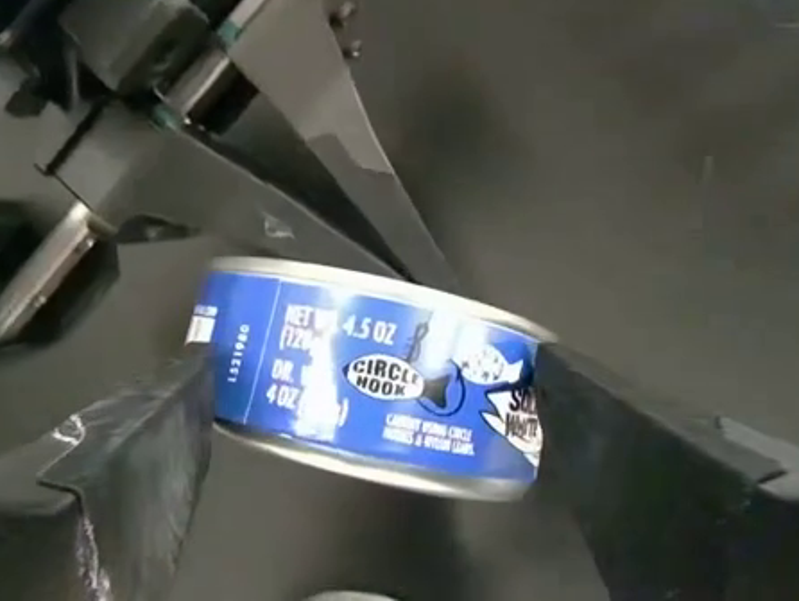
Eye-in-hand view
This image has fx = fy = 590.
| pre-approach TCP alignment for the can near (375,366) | left 0.4 cm / up 0.7 cm |
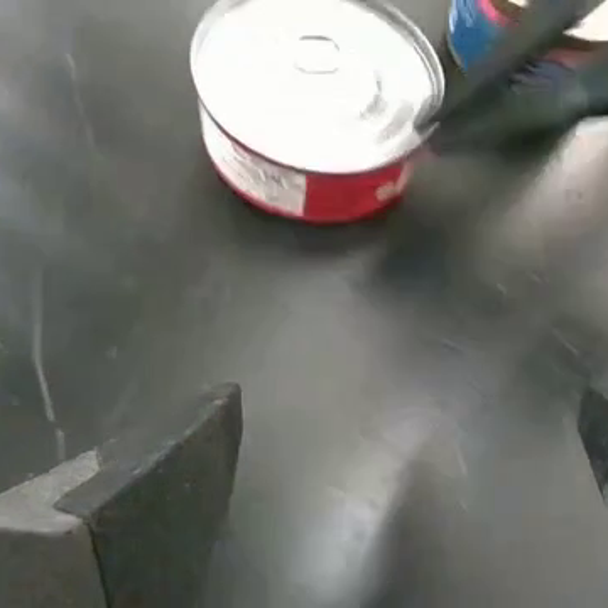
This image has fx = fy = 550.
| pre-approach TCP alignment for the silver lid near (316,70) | left 2.5 cm / up 6.7 cm |
